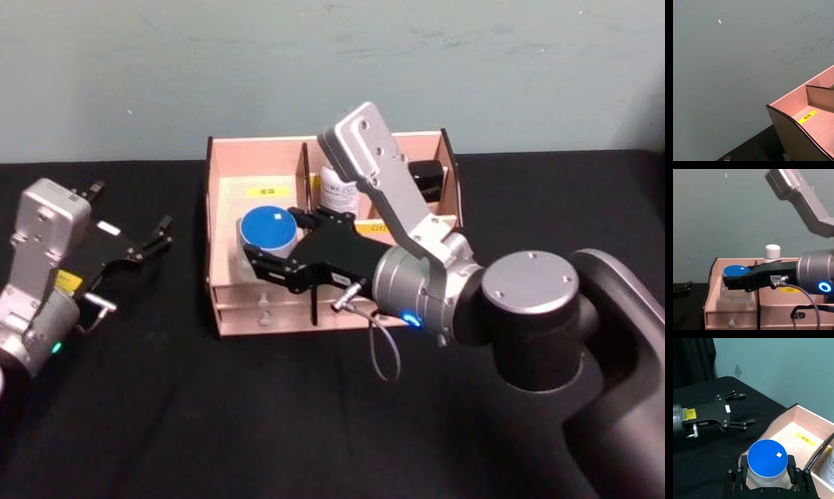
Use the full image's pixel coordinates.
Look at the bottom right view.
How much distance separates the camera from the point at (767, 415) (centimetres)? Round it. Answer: 51cm
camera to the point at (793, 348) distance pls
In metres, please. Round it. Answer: 0.42m
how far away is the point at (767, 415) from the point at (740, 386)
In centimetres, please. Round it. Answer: 26cm
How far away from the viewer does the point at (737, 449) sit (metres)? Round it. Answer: 0.38m
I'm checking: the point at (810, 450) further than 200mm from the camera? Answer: Yep
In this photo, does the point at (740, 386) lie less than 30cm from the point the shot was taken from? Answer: Nope
